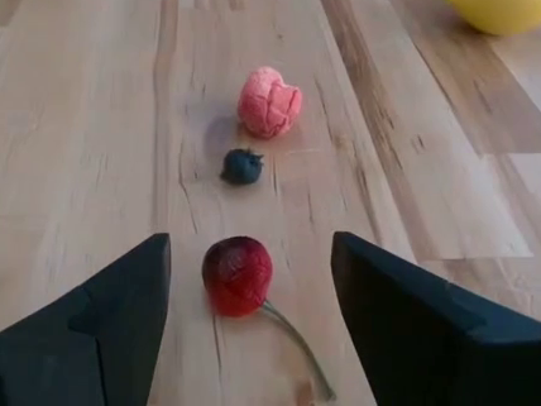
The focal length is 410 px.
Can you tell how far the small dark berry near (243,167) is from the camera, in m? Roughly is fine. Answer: 0.16 metres, roughly.
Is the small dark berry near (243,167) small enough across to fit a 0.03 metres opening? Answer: Yes.
